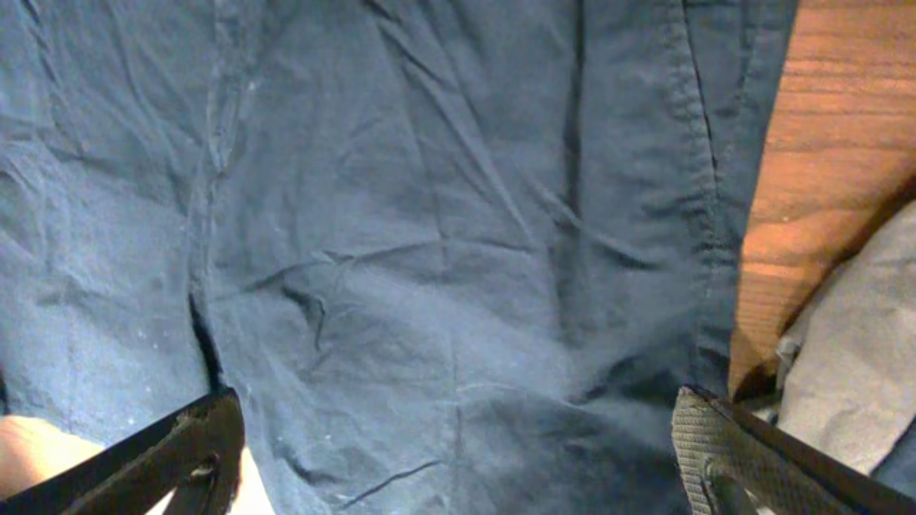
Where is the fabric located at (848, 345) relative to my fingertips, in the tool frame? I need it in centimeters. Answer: right: 16.0 centimeters, down: 4.0 centimeters, forward: 8.5 centimeters
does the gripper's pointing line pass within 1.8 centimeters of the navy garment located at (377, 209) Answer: no
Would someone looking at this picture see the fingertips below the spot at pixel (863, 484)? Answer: no
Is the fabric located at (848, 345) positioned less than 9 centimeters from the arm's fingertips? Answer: no
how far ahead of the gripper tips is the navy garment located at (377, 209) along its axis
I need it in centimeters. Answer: about 16.2 centimeters
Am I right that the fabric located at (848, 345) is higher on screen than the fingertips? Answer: yes
